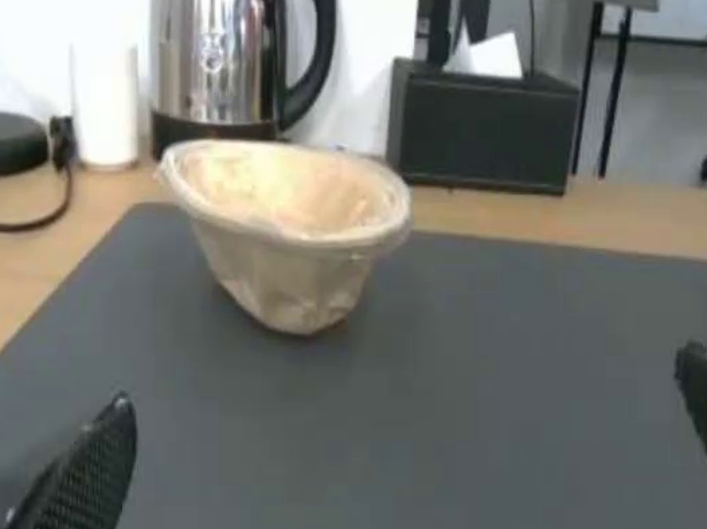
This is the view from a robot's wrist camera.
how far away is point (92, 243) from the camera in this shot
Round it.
Roughly 51 centimeters from the viewpoint.
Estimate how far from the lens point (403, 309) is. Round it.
The camera is 45 centimeters from point (403, 309).
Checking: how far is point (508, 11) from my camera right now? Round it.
Roughly 290 centimeters from the viewpoint.
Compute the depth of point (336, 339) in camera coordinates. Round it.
40 centimeters.
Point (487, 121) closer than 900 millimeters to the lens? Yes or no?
yes
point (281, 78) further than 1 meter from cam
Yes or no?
no
